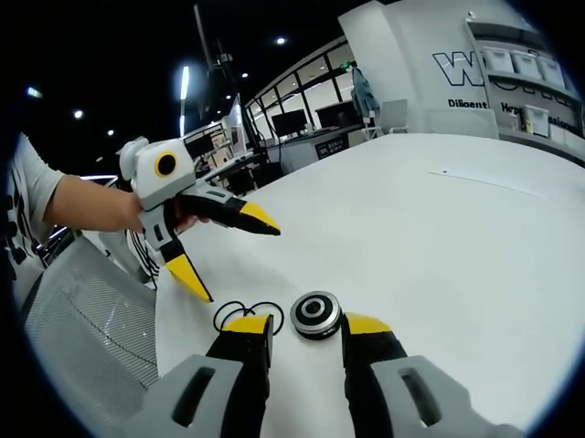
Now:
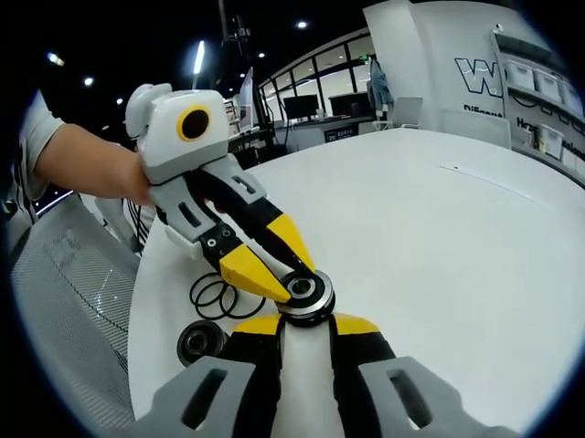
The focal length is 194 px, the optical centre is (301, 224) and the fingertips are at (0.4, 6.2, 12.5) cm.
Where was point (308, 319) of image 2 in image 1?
[321, 333]
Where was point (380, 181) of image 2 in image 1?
[373, 196]
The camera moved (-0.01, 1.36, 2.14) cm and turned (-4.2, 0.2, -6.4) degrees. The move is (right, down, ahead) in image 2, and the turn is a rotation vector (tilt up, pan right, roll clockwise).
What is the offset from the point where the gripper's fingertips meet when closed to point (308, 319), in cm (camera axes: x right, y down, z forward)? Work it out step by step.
Same point in image 1: (321, 333)
Lens distortion: too large to triangulate
Depth ≈ 11.5 cm
Right of the camera ≈ 0.5 cm
Down from the camera ≈ 6.1 cm
From the fingertips = (right, down, depth) − fingertips = (0.5, 6.1, 11.5) − (0.4, 6.2, 12.5) = (0.1, -0.1, -1.0) cm
Between the fingers? yes
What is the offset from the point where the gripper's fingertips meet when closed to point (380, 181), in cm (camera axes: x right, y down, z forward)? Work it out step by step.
Same point in image 1: (373, 196)
Lens distortion: small
With the camera's turn undone = (373, 196) rotated by (4.2, -0.2, 6.4) degrees = (377, 190)
Shift in y = 190 − 181 = 9 px, too small to triangulate
Depth ≈ 30.2 cm
Right of the camera ≈ 13.4 cm
Down from the camera ≈ -7.4 cm
From the fingertips = (right, down, depth) − fingertips = (13.4, -7.4, 30.2) − (0.4, 6.2, 12.5) = (13.0, -13.6, 17.7) cm
Between the fingers? no
